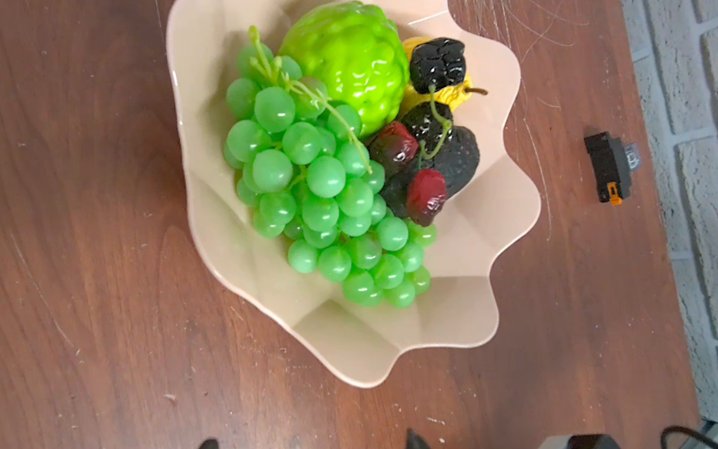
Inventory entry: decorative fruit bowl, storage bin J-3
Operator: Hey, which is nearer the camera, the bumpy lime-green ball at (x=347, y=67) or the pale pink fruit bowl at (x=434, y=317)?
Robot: The bumpy lime-green ball.
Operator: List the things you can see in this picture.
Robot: There is a wavy pink bowl, a bunch of green grapes, a bumpy lime-green fruit, dark red cherry-like fruits, black bumpy pieces, a yellow item and a small black device with an orange part.
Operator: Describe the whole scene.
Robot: A pale pink bowl with a wavy rim sits on a reddish-brown wood-grain surface, holding green grapes, a bumpy lime-green fruit and several dark, red and yellow fruit-like pieces. A small black device with an orange part lies to the right of the bowl, and a pale brick-patterned surface runs along the right edge.
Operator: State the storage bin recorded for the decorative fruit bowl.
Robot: The decorative fruit bowl is recorded in storage bin J-3.
